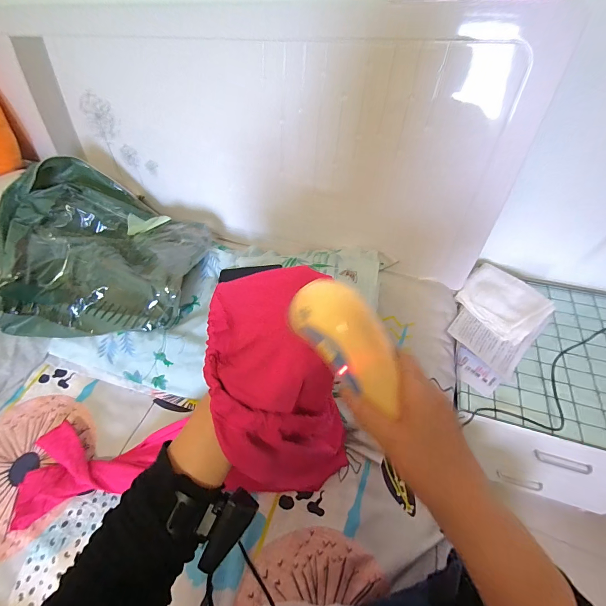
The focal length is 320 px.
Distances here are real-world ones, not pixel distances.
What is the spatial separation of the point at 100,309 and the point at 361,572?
68.0 centimetres

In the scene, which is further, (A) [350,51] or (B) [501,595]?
(A) [350,51]

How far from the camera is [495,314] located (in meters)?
0.796

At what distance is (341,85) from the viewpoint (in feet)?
1.945

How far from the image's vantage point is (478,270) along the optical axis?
2.841 feet

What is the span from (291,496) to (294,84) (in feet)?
2.506

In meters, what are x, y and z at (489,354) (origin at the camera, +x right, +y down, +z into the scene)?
(0.409, 0.110, 0.750)

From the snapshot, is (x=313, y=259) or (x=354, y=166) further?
(x=313, y=259)

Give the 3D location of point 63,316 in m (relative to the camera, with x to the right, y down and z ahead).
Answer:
(-0.520, 0.028, 0.666)

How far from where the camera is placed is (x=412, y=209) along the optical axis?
2.342 feet

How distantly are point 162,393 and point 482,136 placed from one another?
803mm

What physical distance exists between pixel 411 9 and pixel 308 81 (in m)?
0.196

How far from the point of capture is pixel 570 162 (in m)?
0.813

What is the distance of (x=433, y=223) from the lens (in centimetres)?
71.9

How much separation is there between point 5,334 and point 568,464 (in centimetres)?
128.2

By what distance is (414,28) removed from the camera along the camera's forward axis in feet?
1.692

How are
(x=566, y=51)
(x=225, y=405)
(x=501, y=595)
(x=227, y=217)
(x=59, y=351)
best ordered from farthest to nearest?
(x=227, y=217)
(x=59, y=351)
(x=566, y=51)
(x=225, y=405)
(x=501, y=595)

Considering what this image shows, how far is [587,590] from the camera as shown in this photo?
0.919 metres

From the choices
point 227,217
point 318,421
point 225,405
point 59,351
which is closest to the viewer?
point 225,405

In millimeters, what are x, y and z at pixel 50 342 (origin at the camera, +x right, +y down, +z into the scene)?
(-585, 89, 712)

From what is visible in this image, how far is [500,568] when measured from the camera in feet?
0.701

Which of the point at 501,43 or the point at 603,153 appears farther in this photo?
the point at 603,153

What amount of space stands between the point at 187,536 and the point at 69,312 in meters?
0.575
